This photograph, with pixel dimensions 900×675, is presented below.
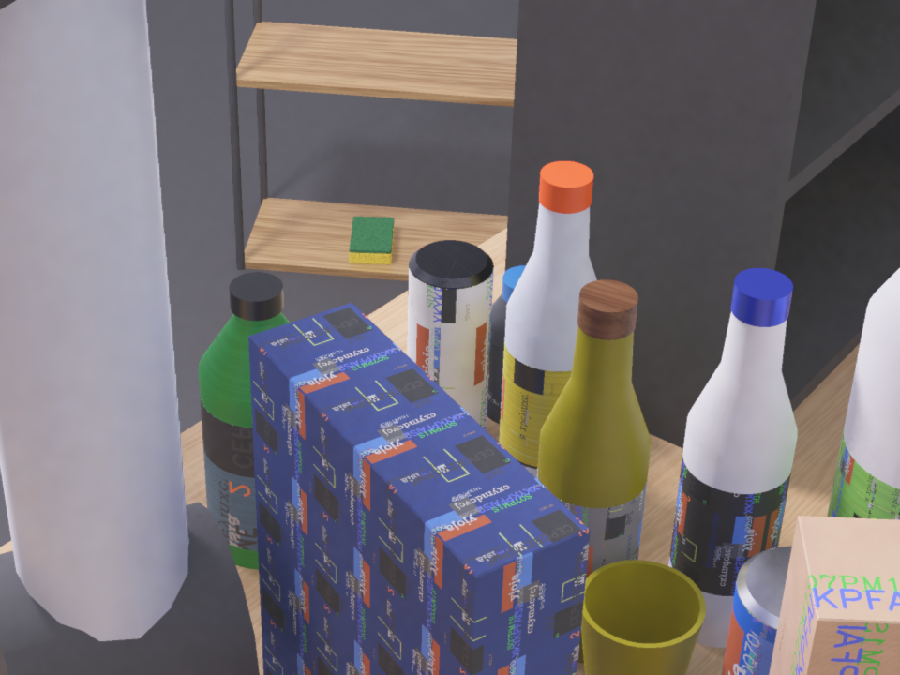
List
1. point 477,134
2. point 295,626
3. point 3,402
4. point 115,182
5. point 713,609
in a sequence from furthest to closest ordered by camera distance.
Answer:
point 477,134 → point 713,609 → point 295,626 → point 3,402 → point 115,182

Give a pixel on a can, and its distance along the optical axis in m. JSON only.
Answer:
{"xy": [453, 320], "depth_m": 1.125}

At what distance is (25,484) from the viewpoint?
0.79 metres

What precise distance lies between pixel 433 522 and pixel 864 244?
743mm

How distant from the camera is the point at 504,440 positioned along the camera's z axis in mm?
1120

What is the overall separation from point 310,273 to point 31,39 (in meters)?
1.84

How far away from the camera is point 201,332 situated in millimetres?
2383

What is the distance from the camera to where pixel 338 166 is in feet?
9.03

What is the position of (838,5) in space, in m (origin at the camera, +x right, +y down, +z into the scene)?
(0.273, -0.233, 1.275)

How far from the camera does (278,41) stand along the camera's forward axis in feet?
8.00

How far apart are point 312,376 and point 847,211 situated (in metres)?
0.73

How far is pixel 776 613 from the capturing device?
2.937 feet

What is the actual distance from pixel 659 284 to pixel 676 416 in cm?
9.7

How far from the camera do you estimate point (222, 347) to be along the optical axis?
102.5 cm

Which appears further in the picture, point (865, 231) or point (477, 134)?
point (477, 134)

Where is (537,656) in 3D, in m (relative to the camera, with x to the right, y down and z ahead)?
(0.037, 0.133, 0.760)

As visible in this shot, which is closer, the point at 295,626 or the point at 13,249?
the point at 13,249

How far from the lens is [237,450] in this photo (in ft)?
3.41
